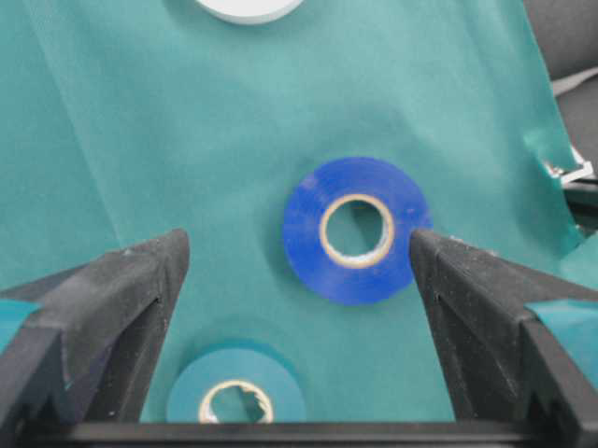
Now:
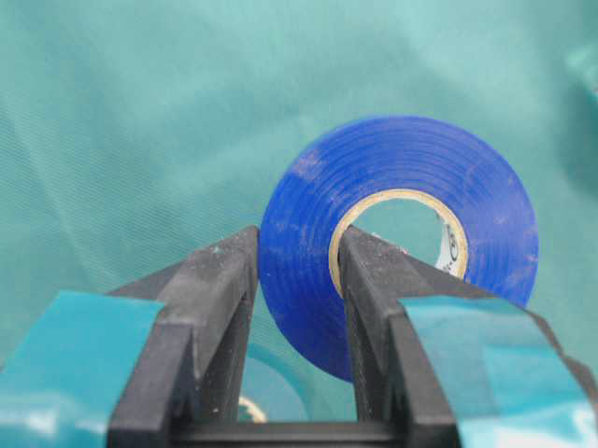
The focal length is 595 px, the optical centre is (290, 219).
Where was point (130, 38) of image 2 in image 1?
[184, 94]
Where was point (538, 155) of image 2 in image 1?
[497, 210]
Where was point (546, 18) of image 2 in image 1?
[510, 105]
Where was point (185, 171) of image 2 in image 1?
[219, 201]
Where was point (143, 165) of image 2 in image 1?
[186, 195]
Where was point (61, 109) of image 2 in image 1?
[123, 145]
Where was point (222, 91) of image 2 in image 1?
[254, 141]
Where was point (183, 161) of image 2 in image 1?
[218, 194]
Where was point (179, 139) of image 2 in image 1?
[217, 176]
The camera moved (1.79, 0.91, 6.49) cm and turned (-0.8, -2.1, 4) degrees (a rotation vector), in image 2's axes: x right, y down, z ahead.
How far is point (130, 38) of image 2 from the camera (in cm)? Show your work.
Same point in image 1: (184, 94)
Lens distortion: small
Corrected for the turn = (184, 94) rotated by (0.8, 2.1, -4) degrees = (197, 93)
Disparity in x = 197 - 130 = 67 px
Pixels from centre = 197 - 290 = -93 px
Depth = (focal length * move right - pixels from centre * move ahead) / disparity = (595 * 1.79 - (-93) * 6.49) / 67 = (1065.05 - (-603.57)) / 67 = 1668.62 / 67 = 24.9 cm
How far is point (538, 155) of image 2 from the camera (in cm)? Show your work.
Same point in image 1: (497, 210)
Lens distortion: small
Corrected for the turn = (497, 210) rotated by (0.8, 2.1, -4) degrees = (520, 186)
Disparity in y = 186 - 155 = 31 px
Pixels from centre = 186 - 219 = -33 px
Depth = (focal length * move down - pixels from centre * move ahead) / disparity = (595 * 0.91 - (-33) * 6.49) / 31 = (541.45 - (-214.17)) / 31 = 755.62 / 31 = 24.4 cm
